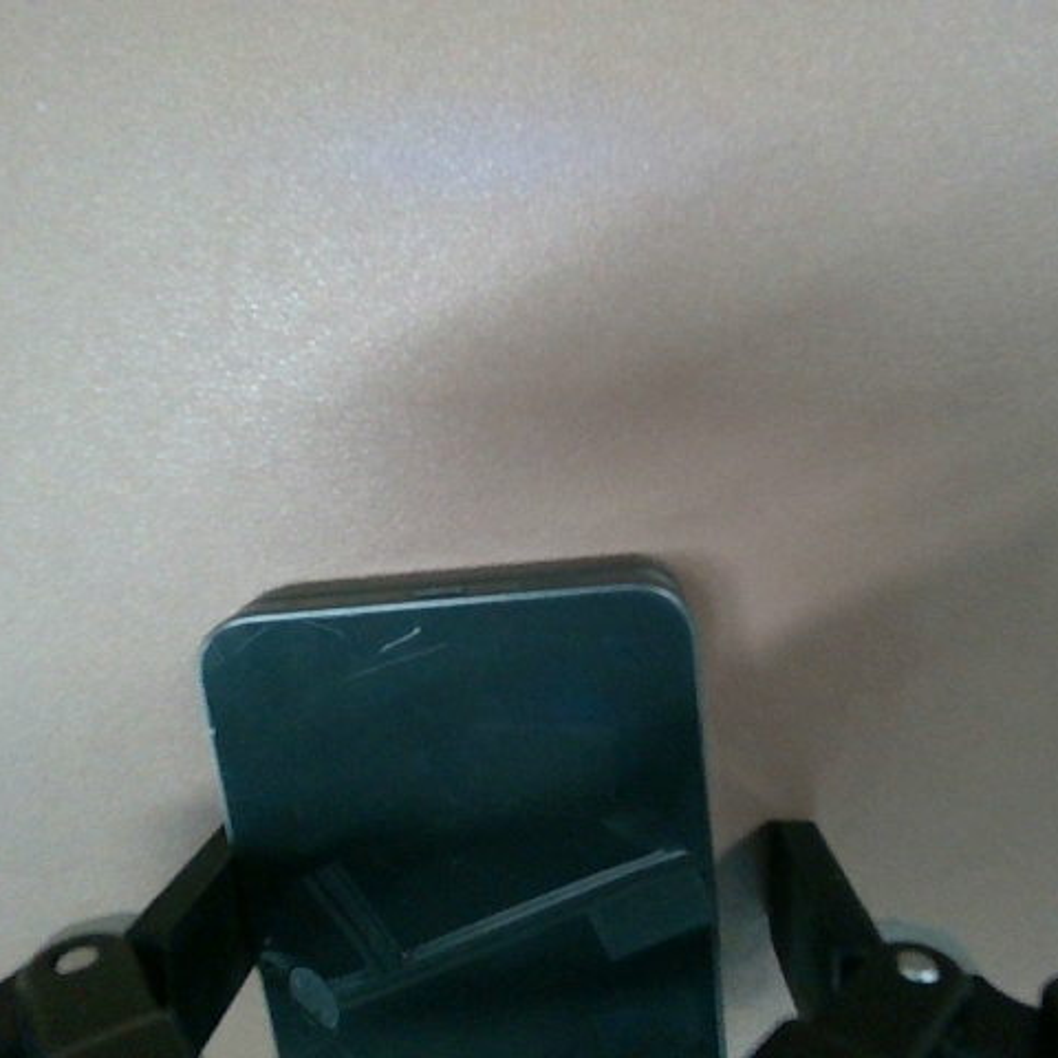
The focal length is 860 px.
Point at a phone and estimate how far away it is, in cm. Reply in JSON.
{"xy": [459, 754], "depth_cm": 12.4}
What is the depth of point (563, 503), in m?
0.13
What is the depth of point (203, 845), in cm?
13.4
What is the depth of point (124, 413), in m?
0.13
